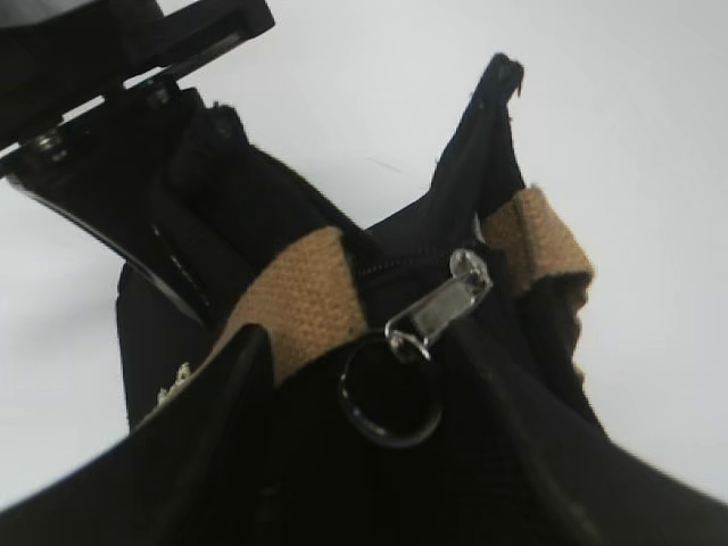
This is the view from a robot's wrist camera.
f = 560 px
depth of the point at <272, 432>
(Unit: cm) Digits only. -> 11.6
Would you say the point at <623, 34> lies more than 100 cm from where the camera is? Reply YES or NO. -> NO
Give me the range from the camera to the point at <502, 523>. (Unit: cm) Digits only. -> 8.5
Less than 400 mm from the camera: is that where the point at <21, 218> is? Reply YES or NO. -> YES
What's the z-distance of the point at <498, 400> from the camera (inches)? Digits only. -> 3.5
